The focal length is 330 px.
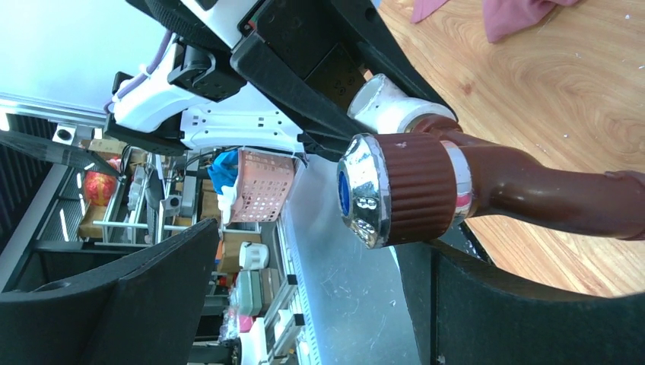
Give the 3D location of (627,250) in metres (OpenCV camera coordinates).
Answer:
(0.235, 0.053, 0.248)

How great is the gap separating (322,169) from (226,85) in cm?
50.6

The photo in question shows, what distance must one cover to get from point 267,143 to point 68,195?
498.9cm

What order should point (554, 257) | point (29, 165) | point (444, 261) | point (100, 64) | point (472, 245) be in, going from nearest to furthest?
point (444, 261), point (554, 257), point (472, 245), point (100, 64), point (29, 165)

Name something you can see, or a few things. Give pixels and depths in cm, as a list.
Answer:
- silvery cap (358, 194): 10.2 cm

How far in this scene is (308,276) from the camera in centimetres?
80.4

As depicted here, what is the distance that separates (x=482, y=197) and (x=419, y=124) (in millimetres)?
69

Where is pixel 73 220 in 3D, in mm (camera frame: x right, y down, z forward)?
(-3217, 526, 4229)

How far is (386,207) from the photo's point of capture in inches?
3.72

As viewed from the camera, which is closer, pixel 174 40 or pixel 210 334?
pixel 174 40

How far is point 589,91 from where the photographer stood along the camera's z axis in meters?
0.286

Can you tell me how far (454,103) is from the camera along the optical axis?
433 mm

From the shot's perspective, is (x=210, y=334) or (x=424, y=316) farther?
(x=210, y=334)

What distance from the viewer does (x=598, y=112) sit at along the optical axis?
0.277 meters

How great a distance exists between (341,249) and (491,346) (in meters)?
0.605

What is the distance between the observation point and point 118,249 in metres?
4.237

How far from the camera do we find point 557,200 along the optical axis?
107mm

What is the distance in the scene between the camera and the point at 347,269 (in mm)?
634
